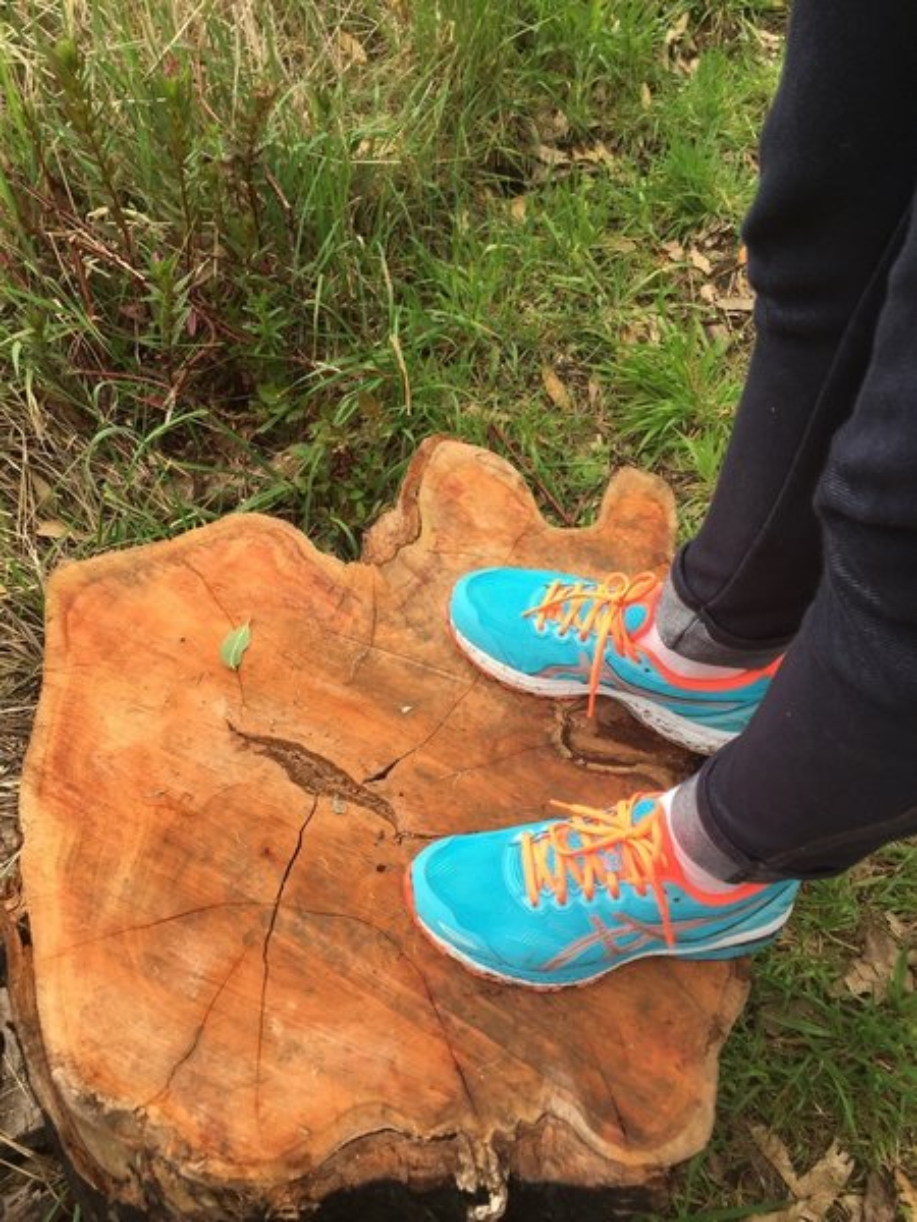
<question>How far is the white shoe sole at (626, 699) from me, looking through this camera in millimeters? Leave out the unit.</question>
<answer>1258</answer>
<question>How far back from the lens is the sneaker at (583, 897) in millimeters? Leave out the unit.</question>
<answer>1125</answer>
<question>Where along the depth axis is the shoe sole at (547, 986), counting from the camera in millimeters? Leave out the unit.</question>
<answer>1132</answer>
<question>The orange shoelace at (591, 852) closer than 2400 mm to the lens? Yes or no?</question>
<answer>yes</answer>
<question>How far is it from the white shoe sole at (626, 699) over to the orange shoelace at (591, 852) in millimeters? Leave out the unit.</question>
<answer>162</answer>
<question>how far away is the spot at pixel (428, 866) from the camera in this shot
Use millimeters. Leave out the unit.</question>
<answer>1142</answer>
